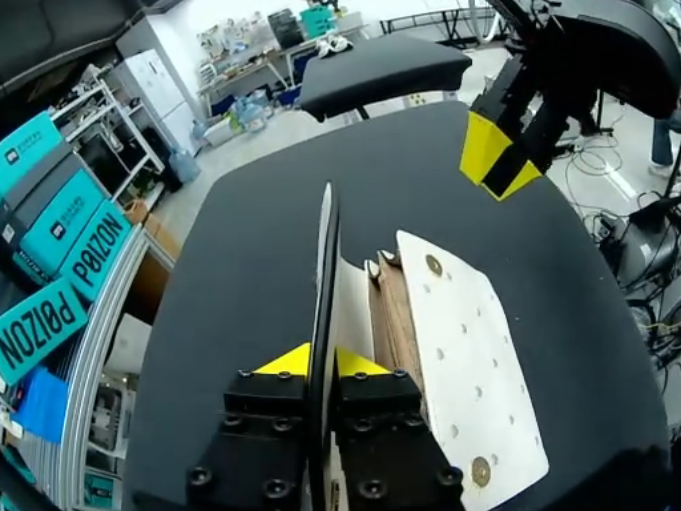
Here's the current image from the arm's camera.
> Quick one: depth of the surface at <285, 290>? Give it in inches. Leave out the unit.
14.8
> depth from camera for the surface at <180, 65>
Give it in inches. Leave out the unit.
133.2
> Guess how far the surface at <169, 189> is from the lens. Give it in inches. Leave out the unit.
128.1
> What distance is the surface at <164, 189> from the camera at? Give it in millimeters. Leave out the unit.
3318
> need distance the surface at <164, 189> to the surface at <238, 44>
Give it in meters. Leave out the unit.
2.873
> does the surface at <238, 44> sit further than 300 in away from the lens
no
